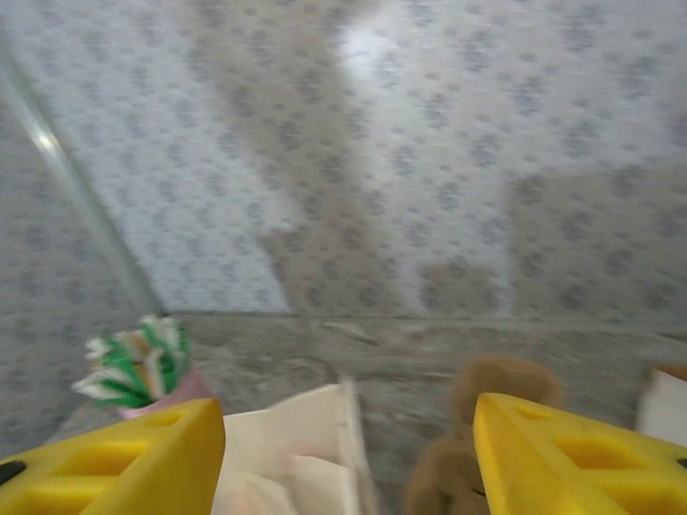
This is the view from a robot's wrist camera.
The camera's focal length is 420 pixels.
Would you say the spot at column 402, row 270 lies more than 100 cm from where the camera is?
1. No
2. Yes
1

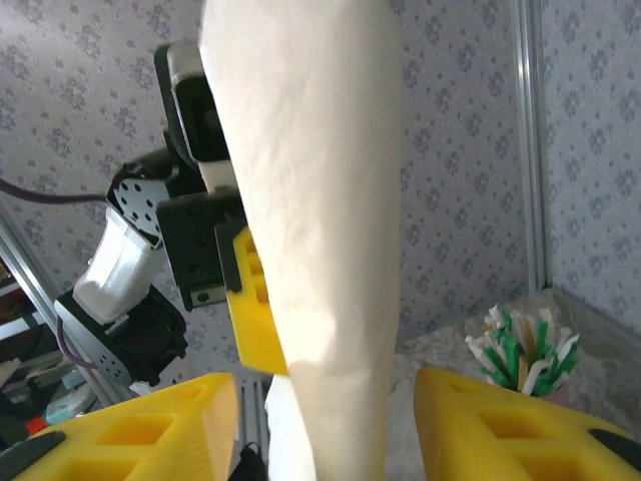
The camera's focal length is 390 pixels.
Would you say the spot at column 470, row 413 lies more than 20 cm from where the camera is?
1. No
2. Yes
1

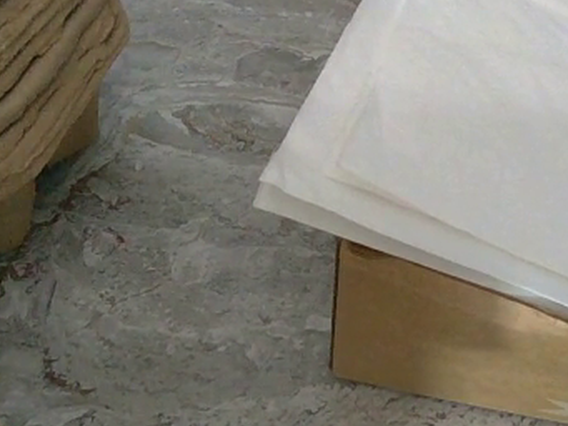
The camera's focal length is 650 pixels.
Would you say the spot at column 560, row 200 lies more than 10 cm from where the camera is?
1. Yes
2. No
1

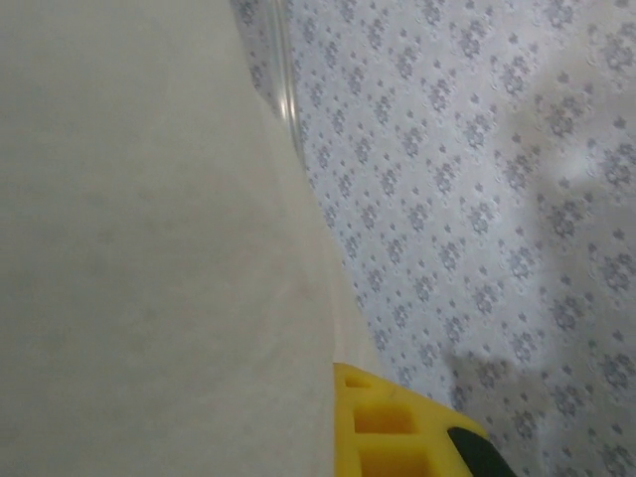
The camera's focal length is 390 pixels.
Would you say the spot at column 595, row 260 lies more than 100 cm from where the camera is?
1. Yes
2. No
2

